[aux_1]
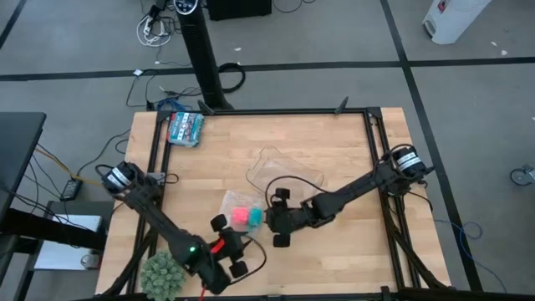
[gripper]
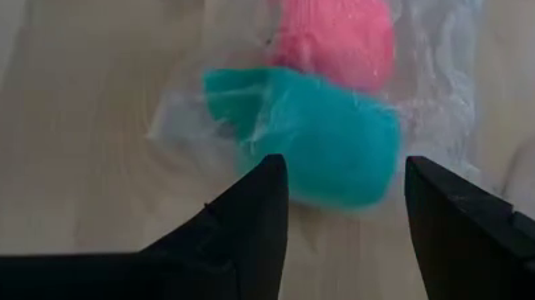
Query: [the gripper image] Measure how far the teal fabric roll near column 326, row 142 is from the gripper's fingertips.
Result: ~4.7 centimeters
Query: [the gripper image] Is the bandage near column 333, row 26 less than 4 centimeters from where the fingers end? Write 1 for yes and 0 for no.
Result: 0
